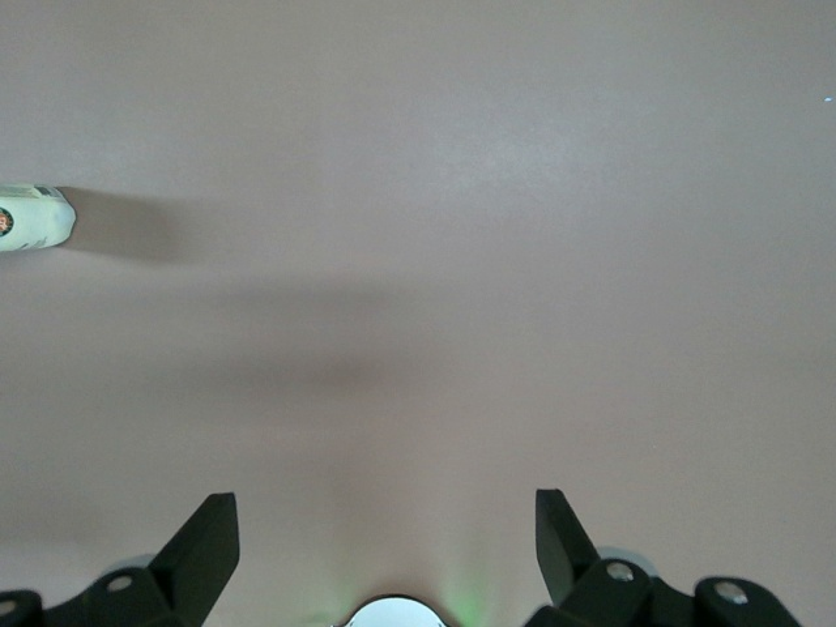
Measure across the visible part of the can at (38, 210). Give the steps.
Real span ~ 7.2 cm
Opposite edges: (38, 184), (38, 248)
Span in pixels = 248 - 184 = 64 px
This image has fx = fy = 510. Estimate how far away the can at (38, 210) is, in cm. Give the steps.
Distance = focal length * real span / span in pixels = 510 * 7.2 / 64 = 57.4 cm
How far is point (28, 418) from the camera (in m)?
0.662
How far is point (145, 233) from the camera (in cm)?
61.1
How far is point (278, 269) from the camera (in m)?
0.620
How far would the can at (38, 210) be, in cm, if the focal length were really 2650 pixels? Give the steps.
Distance = focal length * real span / span in pixels = 2650 * 7.2 / 64 = 298.1 cm
